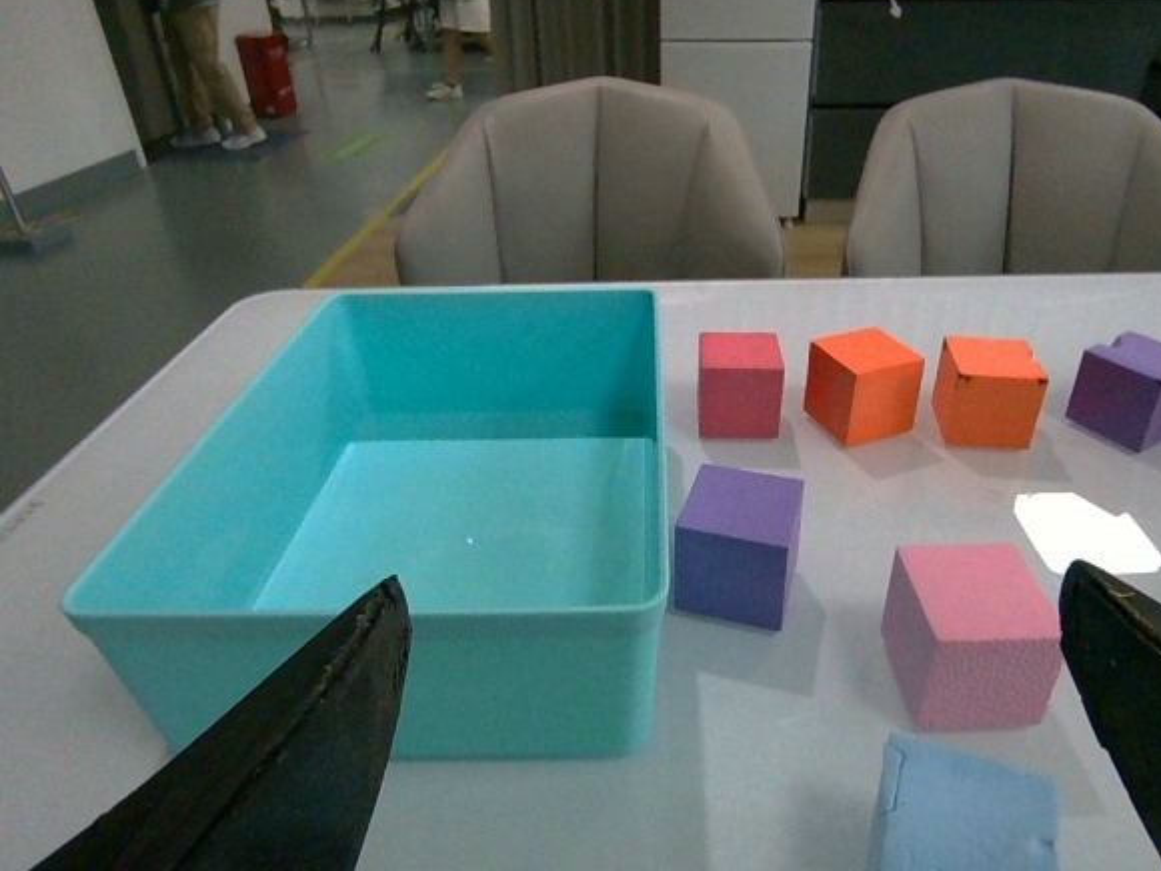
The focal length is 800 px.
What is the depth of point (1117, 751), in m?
0.09
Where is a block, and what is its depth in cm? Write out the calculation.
Pixel: (967, 621)
Opposite edges: (969, 546), (973, 728)
Size in pixels = √((973 - 969)² + (728 - 546)²) = 182 px
True size ≈ 8.3 cm
Distance from the camera = focal length · true size / size in pixels = 800 · 8.3 / 182 = 36.5 cm
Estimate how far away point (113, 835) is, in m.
0.06
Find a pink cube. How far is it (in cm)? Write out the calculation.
Pixel: (741, 365)
Opposite edges: (741, 333), (741, 437)
Size in pixels = 437 - 333 = 104 px
True size ≈ 7.7 cm
Distance from the camera = focal length · true size / size in pixels = 800 · 7.7 / 104 = 59.2 cm
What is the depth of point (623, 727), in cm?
34.6
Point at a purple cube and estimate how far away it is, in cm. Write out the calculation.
Pixel: (1135, 385)
Opposite edges: (1115, 442), (1152, 340)
Size in pixels = √((1152 - 1115)² + (442 - 340)²) = 109 px
True size ≈ 7.8 cm
Distance from the camera = focal length · true size / size in pixels = 800 · 7.8 / 109 = 57.2 cm
